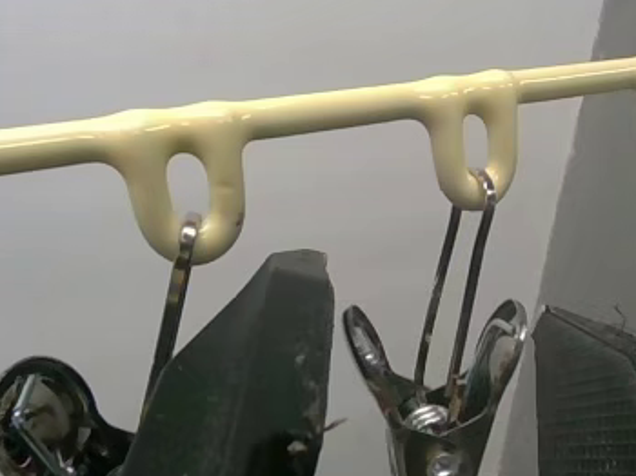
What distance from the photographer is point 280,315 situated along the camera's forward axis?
84 mm

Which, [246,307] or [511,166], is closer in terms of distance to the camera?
[246,307]

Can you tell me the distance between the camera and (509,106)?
0.396ft

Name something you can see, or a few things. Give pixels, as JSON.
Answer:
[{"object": "clip", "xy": [437, 426]}]

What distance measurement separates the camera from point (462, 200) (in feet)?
0.415

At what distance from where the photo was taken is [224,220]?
108 millimetres

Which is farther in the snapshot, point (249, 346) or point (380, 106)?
point (380, 106)

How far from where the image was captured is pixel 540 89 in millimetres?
124

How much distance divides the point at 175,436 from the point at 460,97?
76 mm

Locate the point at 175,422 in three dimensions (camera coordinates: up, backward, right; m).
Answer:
(-0.017, -0.068, -0.013)

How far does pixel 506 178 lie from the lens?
5.01 inches

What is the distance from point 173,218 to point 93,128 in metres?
0.017

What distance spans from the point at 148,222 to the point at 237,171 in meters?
0.015

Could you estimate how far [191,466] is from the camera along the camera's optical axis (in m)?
0.062

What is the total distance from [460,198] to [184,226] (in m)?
0.048

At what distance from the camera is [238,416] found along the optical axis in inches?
2.60

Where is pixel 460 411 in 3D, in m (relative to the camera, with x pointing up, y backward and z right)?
(-0.028, -0.113, 0.023)
